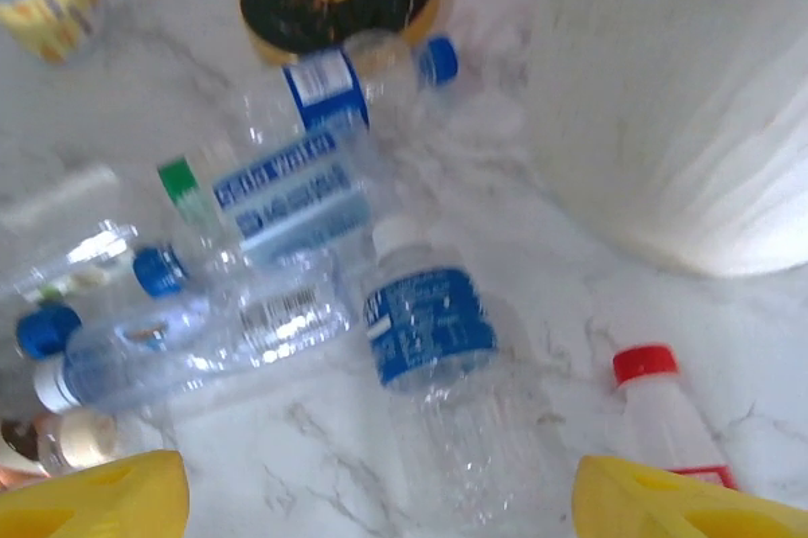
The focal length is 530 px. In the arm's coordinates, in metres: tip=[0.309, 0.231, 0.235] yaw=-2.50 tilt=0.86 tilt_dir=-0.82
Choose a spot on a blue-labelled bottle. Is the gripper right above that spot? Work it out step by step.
Blue-labelled bottle: at (434, 340)
Spot straight below the gripper: (431, 503)
Gap right in the picture ~ 0.006 m
Gap up in the picture ~ 0.070 m
Picture right, in the arm's axes = (cos(yaw), sin(yaw)) = (cos(-2.50), sin(-2.50)) = (-0.801, -0.598)
Picture up, in the arm's axes = (-sin(yaw), cos(yaw)) = (0.598, -0.801)
Move = gap right * picture right + gap up * picture up = 0.006 * (-0.801, -0.598) + 0.070 * (0.598, -0.801) = (0.037, -0.060) m
New position = tip + move = (0.309, 0.231) + (0.037, -0.060) = (0.346, 0.171) m
Distance to move = sqrt(0.037**2 + (-0.060)**2) = 0.070 m
Lined up (within 0.02 m)? 0.070 >= 0.02, so no
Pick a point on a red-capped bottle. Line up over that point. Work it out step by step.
Red-capped bottle: at (660, 414)
Spot straight below the gripper: (431, 503)
Gap right in the picture ~ 0.114 m
Gap up in the picture ~ 0.039 m
Picture right, in the arm's axes = (cos(yaw), sin(yaw)) = (cos(-2.50), sin(-2.50)) = (-0.801, -0.598)
Picture up, in the arm's axes = (-sin(yaw), cos(yaw)) = (0.598, -0.801)
Move = gap right * picture right + gap up * picture up = 0.114 * (-0.801, -0.598) + 0.039 * (0.598, -0.801) = (-0.068, -0.099) m
New position = tip + move = (0.309, 0.231) + (-0.068, -0.099) = (0.241, 0.132) m
Distance to move = sqrt((-0.068)**2 + (-0.099)**2) = 0.120 m
Already lined up (within 0.02 m)? 0.120 >= 0.02, so no
